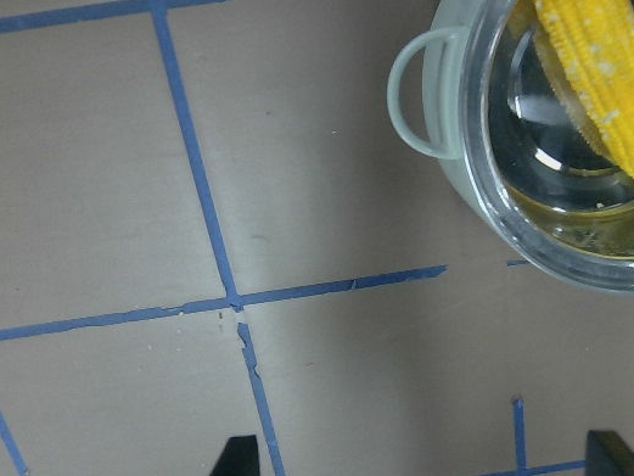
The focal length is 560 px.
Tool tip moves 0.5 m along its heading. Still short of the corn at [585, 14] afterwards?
No.
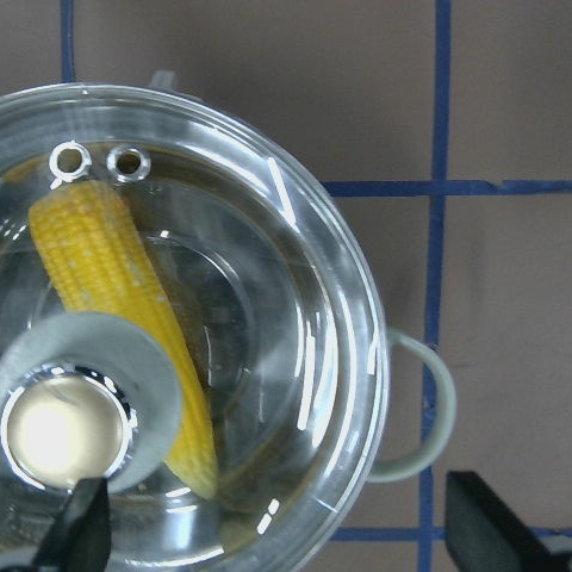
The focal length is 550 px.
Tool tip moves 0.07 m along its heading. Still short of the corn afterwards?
Yes.
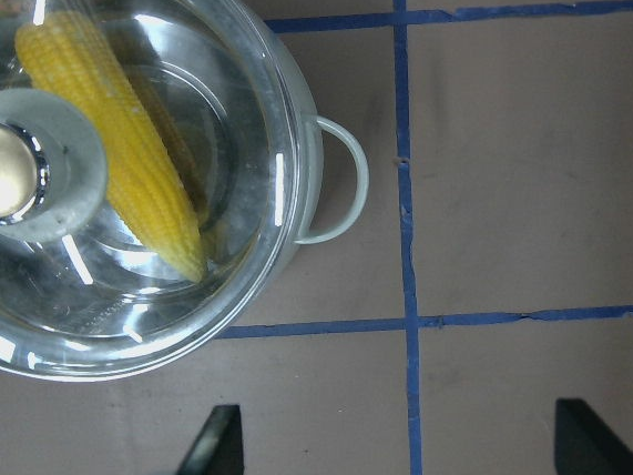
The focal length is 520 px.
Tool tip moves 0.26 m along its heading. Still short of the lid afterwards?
No.
